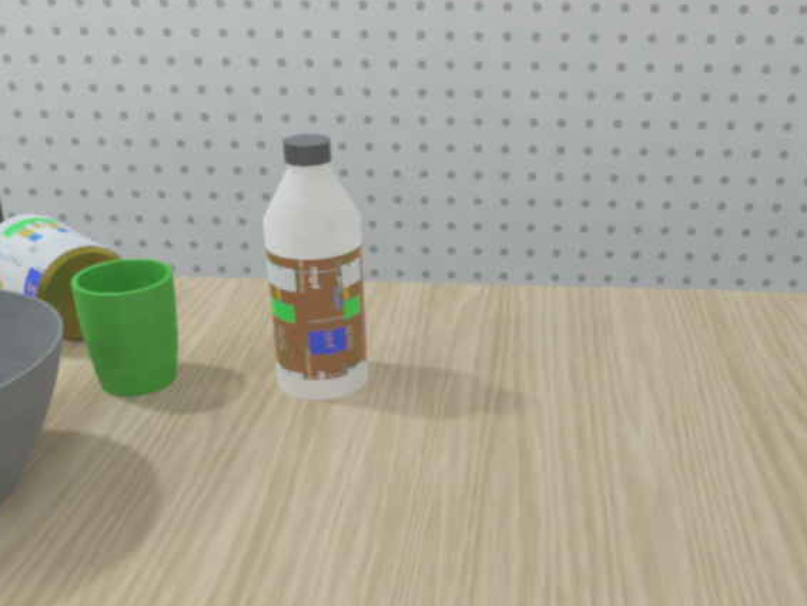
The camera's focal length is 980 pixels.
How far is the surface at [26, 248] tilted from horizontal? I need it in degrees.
35°
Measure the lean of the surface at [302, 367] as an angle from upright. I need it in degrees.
0°
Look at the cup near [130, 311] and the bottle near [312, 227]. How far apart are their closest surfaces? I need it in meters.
0.06 meters
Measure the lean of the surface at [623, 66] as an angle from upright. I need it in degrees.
0°
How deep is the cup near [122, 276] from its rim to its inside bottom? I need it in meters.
0.07 meters
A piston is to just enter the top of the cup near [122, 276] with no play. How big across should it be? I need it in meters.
0.06 meters
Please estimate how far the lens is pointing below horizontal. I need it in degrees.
24°
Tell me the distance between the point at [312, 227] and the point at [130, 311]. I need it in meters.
0.13 meters
